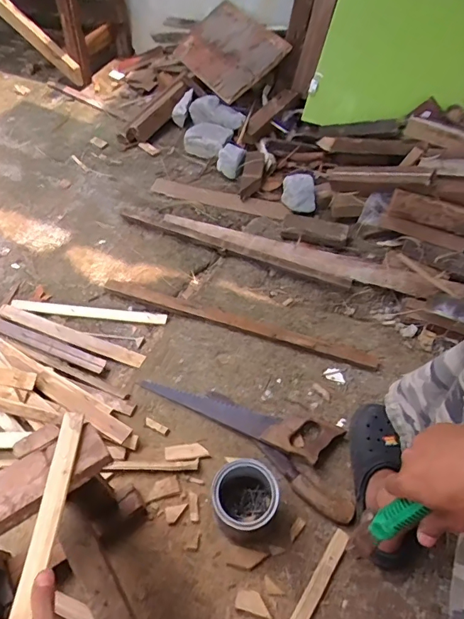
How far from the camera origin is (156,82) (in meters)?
1.513

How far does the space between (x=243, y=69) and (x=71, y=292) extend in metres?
0.786

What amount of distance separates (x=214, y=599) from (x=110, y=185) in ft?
3.472

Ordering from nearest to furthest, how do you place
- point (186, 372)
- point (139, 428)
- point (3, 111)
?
point (139, 428) → point (186, 372) → point (3, 111)

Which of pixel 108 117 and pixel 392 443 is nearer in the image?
pixel 392 443

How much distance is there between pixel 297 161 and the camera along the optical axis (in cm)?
137.8

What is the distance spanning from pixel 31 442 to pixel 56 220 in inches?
34.21

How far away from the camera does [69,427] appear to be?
0.546 metres

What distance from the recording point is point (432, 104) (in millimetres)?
1527

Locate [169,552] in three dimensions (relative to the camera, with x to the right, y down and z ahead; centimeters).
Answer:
(-11.0, 42.7, 78.2)

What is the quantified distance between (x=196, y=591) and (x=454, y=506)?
54.8 centimetres

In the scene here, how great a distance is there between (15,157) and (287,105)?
881mm

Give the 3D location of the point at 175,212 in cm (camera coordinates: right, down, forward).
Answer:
(-16.5, -28.0, 128.7)

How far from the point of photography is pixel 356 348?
1.043 m

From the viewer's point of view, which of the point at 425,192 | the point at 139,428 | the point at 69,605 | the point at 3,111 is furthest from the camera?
the point at 3,111

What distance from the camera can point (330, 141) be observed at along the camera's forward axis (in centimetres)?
131.4

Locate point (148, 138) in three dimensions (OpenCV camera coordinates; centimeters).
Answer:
(-26.7, -54.9, 142.2)

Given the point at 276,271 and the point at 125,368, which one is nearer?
the point at 125,368

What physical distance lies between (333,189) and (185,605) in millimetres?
1057

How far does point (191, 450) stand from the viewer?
879 millimetres

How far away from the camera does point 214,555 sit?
77.9cm

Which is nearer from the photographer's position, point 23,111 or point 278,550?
point 278,550

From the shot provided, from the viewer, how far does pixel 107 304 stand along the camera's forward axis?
43.24 inches
